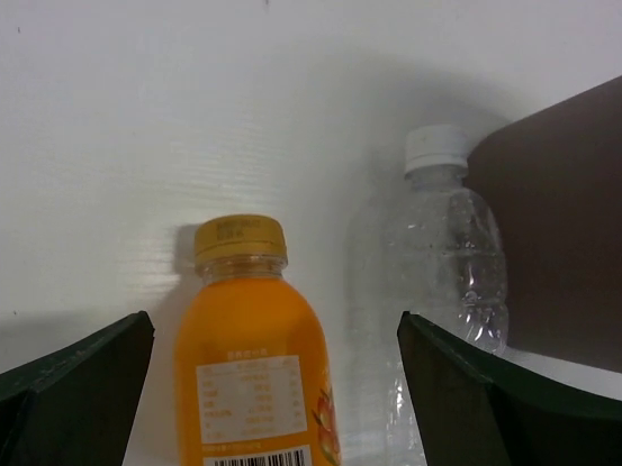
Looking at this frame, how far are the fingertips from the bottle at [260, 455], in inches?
about 1.7 inches
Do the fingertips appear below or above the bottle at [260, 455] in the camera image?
above
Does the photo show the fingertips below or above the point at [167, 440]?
above
